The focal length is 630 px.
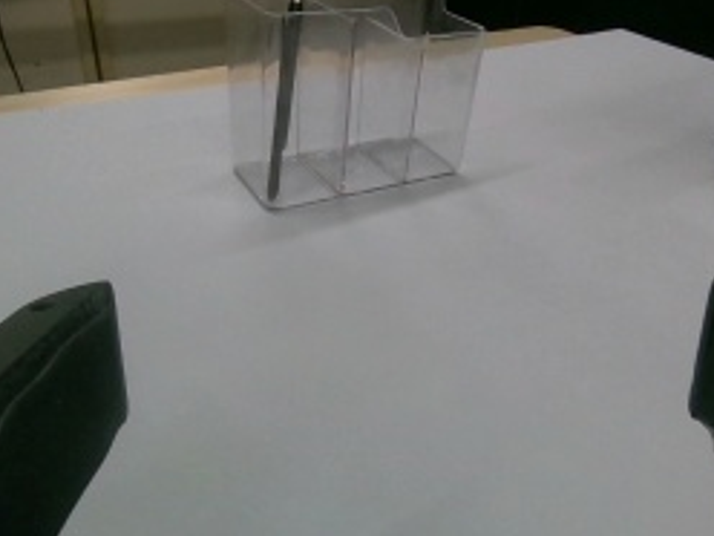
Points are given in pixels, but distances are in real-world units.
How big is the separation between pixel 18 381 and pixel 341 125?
0.870 ft

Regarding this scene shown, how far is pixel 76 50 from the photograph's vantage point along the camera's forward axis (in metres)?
1.397

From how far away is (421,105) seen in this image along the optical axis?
33.5 centimetres

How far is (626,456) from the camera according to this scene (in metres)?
0.216

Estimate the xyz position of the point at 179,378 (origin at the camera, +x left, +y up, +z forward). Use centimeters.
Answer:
(6.5, -4.1, 22.9)

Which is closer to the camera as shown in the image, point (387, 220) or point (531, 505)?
point (531, 505)

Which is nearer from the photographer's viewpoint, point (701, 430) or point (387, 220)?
point (701, 430)

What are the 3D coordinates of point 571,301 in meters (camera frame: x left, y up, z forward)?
(-0.097, -0.015, 0.285)

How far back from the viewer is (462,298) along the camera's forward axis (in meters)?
0.280

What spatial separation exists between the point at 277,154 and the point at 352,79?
0.169 ft

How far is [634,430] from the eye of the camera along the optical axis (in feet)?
0.739

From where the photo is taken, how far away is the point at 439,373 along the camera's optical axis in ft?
0.790

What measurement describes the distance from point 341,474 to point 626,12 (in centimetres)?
130.9

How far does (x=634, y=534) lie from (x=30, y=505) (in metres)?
0.182

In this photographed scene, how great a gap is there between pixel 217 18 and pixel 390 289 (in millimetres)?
1481

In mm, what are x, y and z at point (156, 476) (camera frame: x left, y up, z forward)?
(63, -65, 195)

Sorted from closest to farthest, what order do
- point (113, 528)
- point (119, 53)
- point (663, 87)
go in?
point (113, 528) → point (663, 87) → point (119, 53)

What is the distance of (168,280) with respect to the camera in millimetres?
274

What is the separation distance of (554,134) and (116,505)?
14.51 inches

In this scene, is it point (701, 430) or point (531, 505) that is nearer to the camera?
point (531, 505)

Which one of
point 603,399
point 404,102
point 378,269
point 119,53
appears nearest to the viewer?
point 603,399

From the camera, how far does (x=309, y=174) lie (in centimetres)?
32.2

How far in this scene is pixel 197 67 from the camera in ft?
5.251
